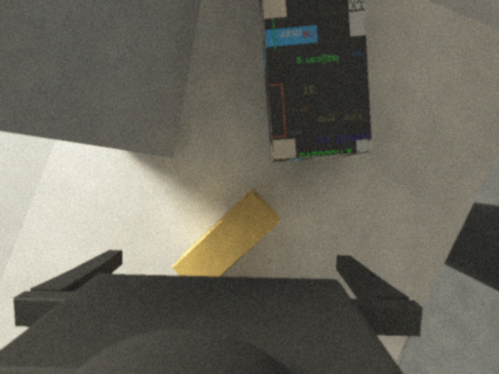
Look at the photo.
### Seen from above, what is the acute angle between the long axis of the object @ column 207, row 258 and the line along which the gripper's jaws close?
About 45°

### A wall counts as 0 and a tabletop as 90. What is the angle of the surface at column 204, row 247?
About 90°

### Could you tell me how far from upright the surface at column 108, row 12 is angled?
About 0°

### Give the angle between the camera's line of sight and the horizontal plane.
About 86°

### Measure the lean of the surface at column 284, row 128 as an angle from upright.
About 90°

